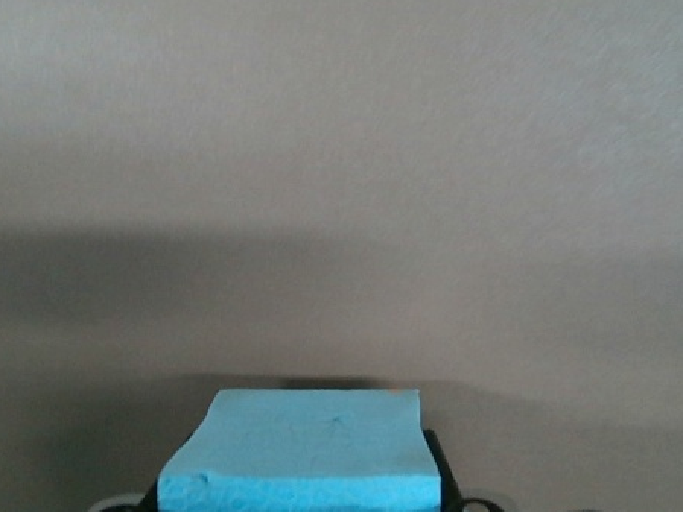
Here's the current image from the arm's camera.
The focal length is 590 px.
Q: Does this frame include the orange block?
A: no
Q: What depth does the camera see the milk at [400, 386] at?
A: I don't see the milk anywhere in the frame.
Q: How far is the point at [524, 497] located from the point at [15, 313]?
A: 179 millimeters
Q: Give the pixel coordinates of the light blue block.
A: [300, 491]
